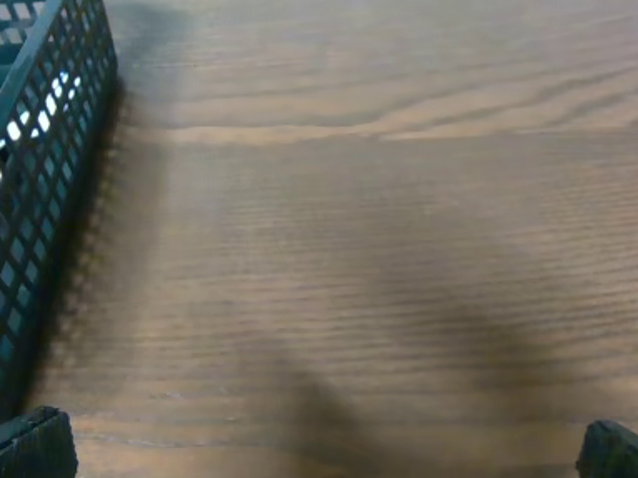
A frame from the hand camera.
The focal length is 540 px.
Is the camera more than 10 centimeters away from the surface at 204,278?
Yes
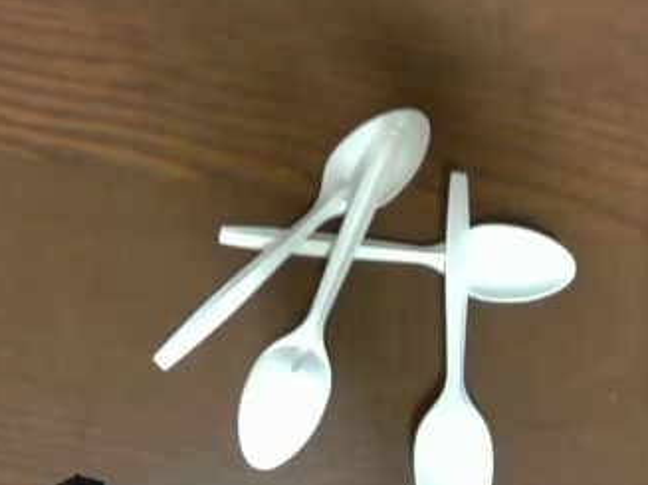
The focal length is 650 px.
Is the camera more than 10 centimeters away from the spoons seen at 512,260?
Yes
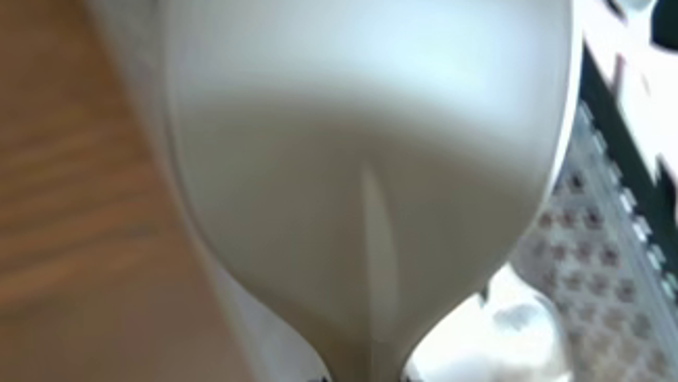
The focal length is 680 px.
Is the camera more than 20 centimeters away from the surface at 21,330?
Yes
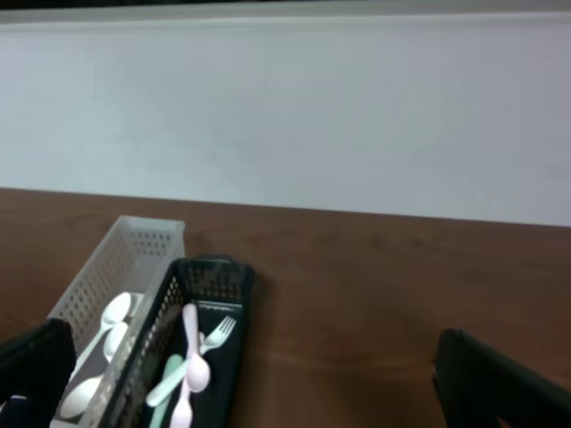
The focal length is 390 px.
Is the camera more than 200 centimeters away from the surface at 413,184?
No
